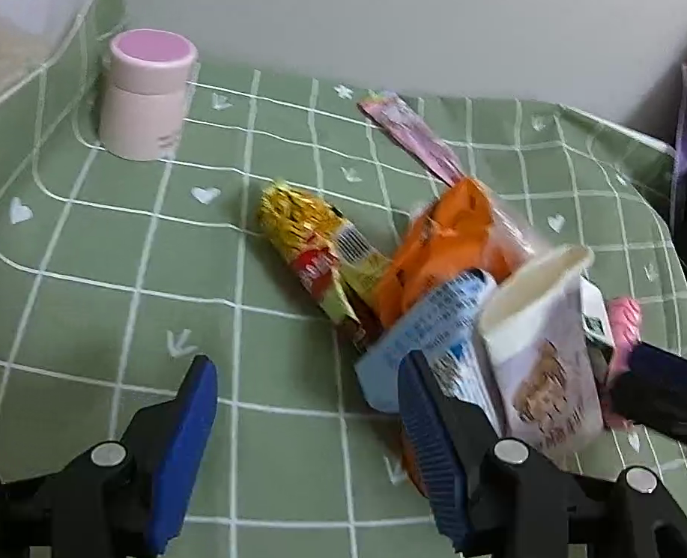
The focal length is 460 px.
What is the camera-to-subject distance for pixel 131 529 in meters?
0.062

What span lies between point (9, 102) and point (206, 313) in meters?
0.133

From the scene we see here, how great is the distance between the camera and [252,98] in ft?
1.083

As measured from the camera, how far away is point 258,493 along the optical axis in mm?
165

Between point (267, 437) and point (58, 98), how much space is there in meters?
0.194

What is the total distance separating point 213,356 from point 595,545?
0.167 m

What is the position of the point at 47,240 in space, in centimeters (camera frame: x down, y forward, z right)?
(-1.8, 19.2, -14.4)

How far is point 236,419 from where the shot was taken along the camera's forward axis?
0.182 metres

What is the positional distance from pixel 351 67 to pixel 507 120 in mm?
151

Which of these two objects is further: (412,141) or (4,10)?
(412,141)

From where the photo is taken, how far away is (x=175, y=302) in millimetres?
204

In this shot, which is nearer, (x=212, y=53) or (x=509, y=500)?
(x=509, y=500)

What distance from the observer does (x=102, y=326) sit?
0.180 metres

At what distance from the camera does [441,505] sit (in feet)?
0.264

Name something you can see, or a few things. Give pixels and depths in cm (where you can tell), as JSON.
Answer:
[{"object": "blue wrapper", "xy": [429, 332], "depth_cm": 18.3}, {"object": "green checked cloth", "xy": [24, 347], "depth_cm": 15.6}, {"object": "orange packet", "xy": [449, 243]}, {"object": "gold wrapper", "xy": [309, 234], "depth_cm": 23.0}, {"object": "pink-purple wrapper", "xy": [413, 129], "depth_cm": 36.2}, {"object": "pink jar", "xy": [149, 99], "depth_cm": 22.1}]

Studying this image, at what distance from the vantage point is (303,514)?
0.166 meters

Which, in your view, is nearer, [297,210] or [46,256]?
[46,256]

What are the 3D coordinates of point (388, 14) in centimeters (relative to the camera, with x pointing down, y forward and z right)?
(-20.7, 32.1, 3.9)
